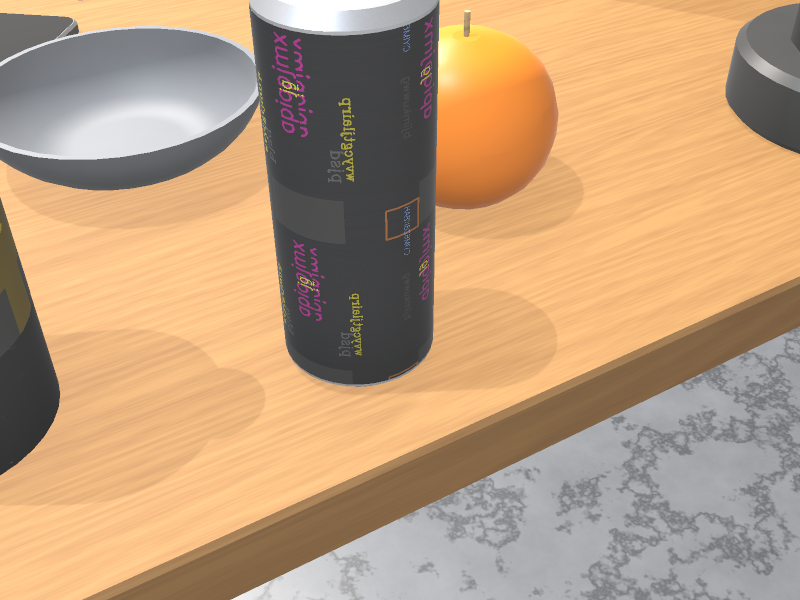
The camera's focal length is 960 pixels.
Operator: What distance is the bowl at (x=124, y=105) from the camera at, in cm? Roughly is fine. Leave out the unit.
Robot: 48
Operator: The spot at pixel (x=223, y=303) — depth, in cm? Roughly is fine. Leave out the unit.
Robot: 37
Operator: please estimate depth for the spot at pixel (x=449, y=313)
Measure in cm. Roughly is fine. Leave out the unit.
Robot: 36
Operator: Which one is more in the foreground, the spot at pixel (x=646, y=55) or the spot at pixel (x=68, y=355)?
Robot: spot at pixel (x=68, y=355)
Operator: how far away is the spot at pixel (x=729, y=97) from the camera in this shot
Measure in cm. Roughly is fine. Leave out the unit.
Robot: 48
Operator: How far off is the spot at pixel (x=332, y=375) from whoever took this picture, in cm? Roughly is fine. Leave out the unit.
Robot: 32
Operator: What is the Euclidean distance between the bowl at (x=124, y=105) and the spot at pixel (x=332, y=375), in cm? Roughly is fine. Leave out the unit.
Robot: 23
